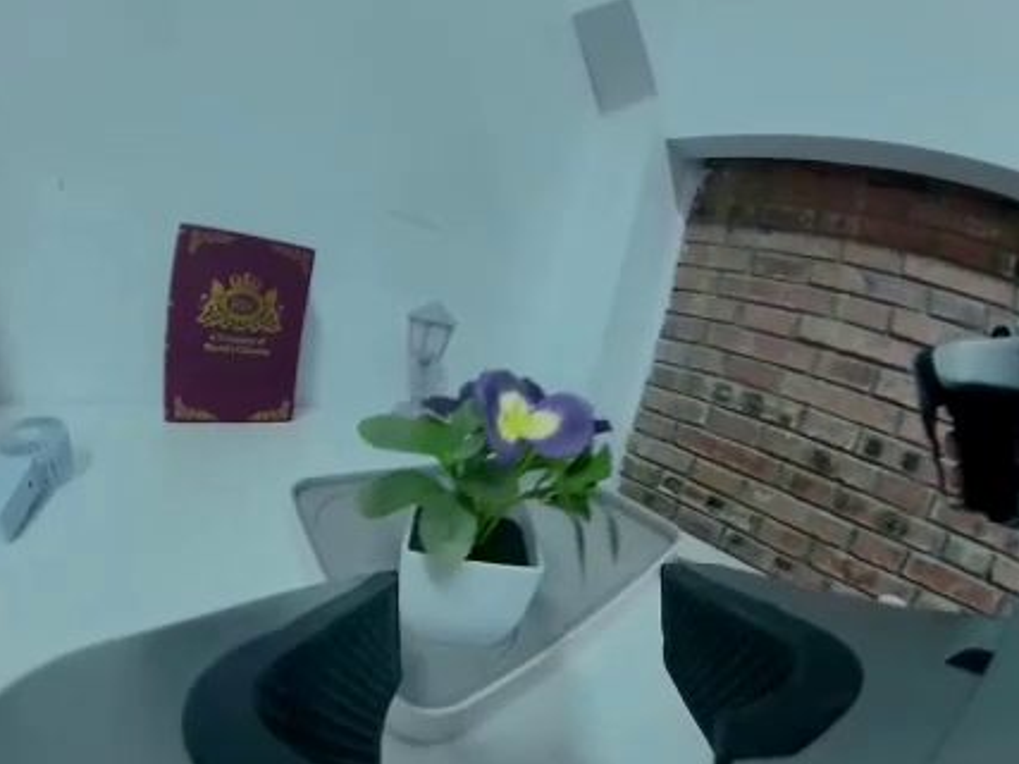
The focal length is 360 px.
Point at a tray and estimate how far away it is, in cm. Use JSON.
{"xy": [454, 688], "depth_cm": 14.2}
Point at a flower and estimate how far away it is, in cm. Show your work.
Pixel: (528, 421)
Opposite edges: (485, 418), (589, 409)
Size in pixels = √((589 − 485)² + (418 − 409)²) = 104 px
True size ≈ 4.6 cm
Distance from the camera = focal length × true size ÷ size in pixels = 360 × 4.6 ÷ 104 = 15.9 cm
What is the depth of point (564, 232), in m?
0.712
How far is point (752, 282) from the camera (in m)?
0.662
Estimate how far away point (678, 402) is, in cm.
76.8
